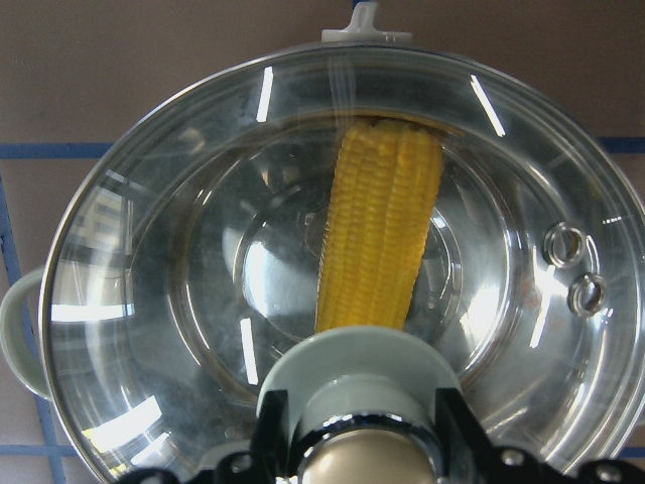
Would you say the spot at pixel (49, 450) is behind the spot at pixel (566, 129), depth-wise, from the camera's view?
yes

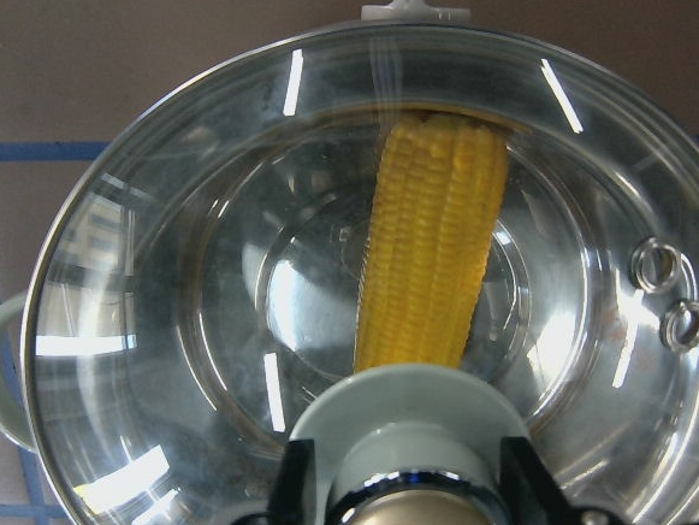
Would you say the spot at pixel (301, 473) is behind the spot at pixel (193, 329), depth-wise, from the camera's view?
no

